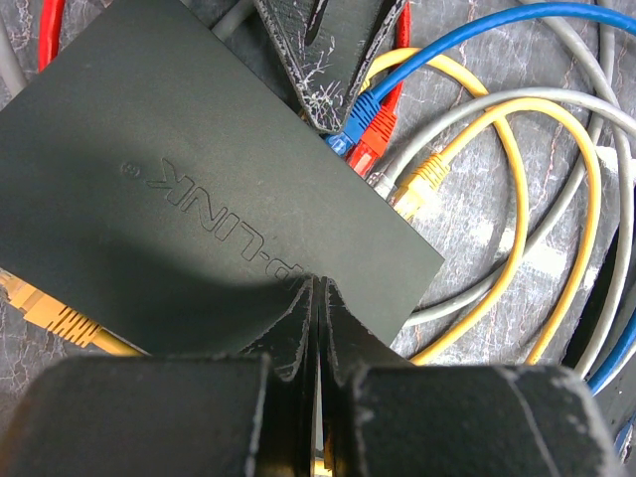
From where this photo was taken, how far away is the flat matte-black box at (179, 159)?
5.1 in

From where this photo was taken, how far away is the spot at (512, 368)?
1.3 in

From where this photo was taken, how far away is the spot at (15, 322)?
6.2 in

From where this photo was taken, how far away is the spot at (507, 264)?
8.2 in

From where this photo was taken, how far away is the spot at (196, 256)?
5.3 in

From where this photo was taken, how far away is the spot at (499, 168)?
8.2 in

